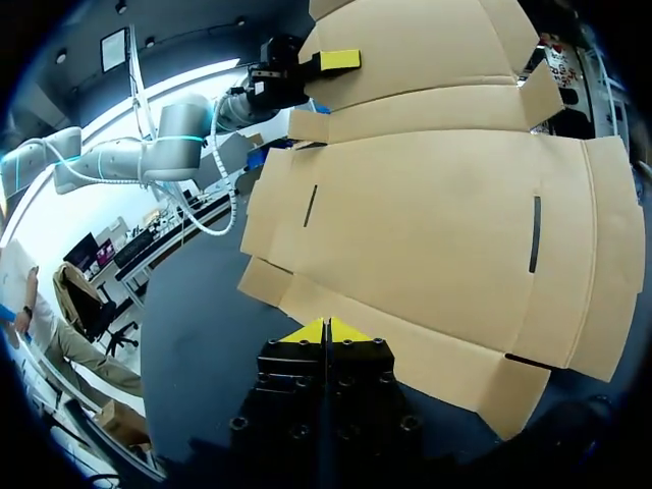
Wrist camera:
- Camera-to-spot at (423, 328) range?
- Approx. 12.3 centimetres.
- Camera-to-spot at (343, 156) range?
- Approx. 18.2 centimetres.
- Camera-to-spot at (342, 143) range?
- Approx. 18.5 centimetres.
